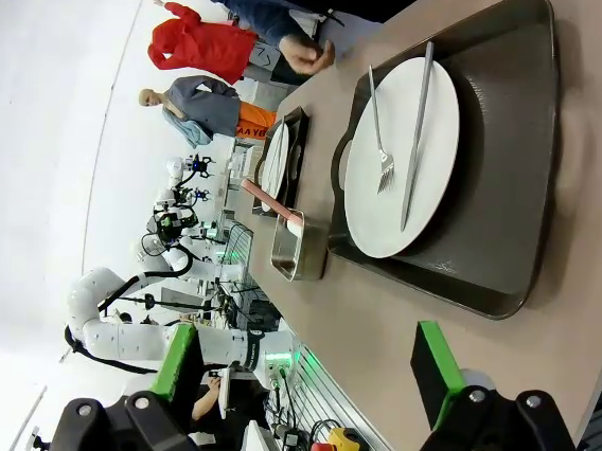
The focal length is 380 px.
**Distance of the surface at (243, 227) from the lens, in metres? Round it.**
2.6 m

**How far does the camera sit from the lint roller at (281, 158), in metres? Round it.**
not visible

**Locate any tray with one point.**
(507, 181)

**Distance from the surface at (109, 140) to the surface at (86, 103), in metres? Round it.**
0.5 m

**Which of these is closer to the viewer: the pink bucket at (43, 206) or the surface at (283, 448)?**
can't see any pink bucket

